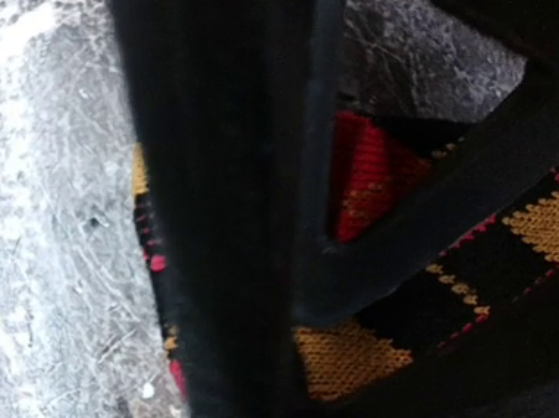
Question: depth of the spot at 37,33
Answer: ~9.6 cm.

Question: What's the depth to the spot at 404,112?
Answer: ~10.6 cm.

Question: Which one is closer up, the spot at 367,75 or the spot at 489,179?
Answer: The spot at 489,179.

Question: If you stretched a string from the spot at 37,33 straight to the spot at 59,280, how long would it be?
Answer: ~5.4 cm.

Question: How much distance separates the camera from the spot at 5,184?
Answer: ~9.1 cm.

